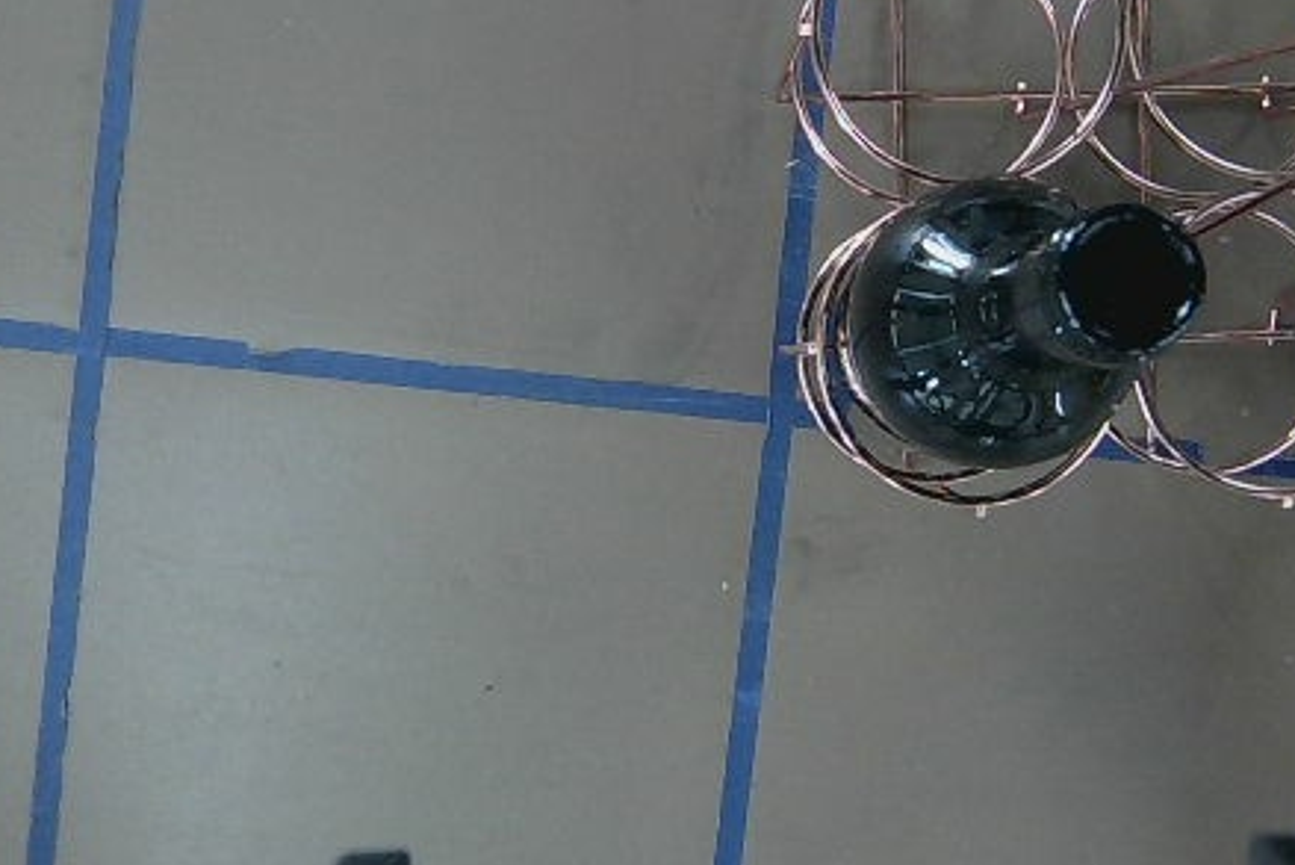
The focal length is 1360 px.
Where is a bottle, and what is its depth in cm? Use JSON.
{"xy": [1045, 273], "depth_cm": 23.7}
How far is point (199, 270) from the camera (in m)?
0.48
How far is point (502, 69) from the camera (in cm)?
47.8
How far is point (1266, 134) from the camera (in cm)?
48.4
